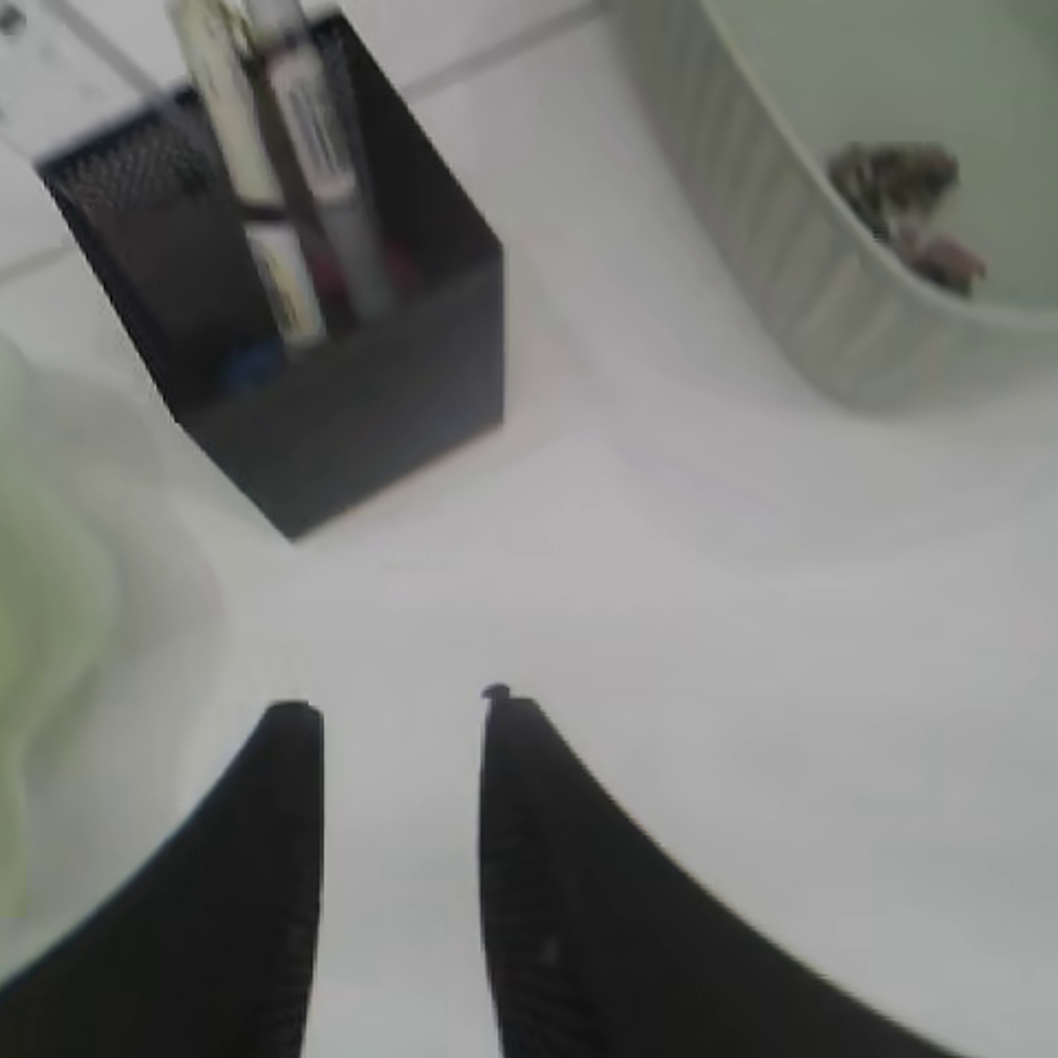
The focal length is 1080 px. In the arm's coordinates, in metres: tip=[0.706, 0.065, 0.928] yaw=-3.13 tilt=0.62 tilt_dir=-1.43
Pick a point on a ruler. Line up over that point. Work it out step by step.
Ruler: at (38, 76)
Going straight down, the gripper lands at: (453, 770)
Error right in the image ≈ -0.074 m
Error up in the image ≈ 0.128 m
Image right, in the arm's axes = (cos(yaw), sin(yaw)) = (cos(-3.13), sin(-3.13)) = (-1.000, -0.012)
Image up, in the arm's axes = (-sin(yaw), cos(yaw)) = (0.012, -1.000)
Move = error right · image right + error up · image up = -0.074 · (-1.000, -0.012) + 0.128 · (0.012, -1.000) = (0.076, -0.127) m
Target = tip + move = (0.706, 0.065) + (0.076, -0.127) = (0.782, -0.062) m
Length of the move = √(0.076² + (-0.127)²) = 0.148 m
Lined up before moving (within 0.02 m)? 0.148 ≥ 0.02, so no
